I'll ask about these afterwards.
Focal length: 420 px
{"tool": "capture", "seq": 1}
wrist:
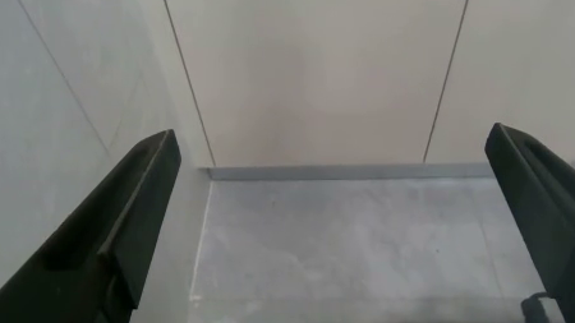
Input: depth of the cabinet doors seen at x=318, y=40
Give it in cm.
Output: 57 centimetres.
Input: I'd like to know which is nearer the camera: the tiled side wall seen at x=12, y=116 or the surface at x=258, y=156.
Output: The tiled side wall seen at x=12, y=116.
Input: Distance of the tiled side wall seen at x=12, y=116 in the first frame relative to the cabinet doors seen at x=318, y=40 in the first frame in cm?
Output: 38 centimetres.
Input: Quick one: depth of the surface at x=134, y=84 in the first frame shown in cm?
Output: 51 centimetres.
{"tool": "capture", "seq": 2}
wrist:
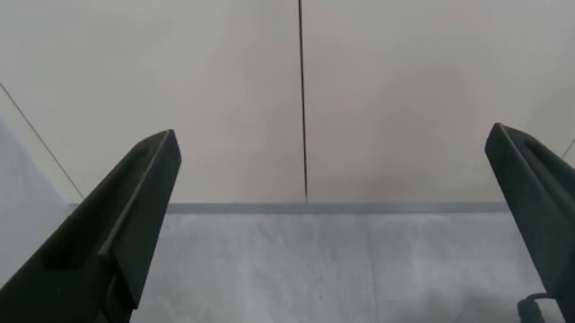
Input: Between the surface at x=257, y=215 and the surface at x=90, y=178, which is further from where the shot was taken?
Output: The surface at x=257, y=215.
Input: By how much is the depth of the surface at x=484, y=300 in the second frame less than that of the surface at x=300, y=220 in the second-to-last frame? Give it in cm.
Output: 12 centimetres.
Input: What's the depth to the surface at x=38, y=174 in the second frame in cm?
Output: 64 centimetres.
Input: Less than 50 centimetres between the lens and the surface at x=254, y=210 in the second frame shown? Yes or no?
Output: No.
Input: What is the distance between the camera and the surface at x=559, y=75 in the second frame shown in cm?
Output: 51 centimetres.
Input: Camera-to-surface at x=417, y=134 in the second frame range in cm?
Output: 59 centimetres.
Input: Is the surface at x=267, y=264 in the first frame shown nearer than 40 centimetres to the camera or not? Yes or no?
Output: No.
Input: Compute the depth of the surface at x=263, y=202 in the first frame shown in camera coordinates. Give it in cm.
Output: 85 centimetres.
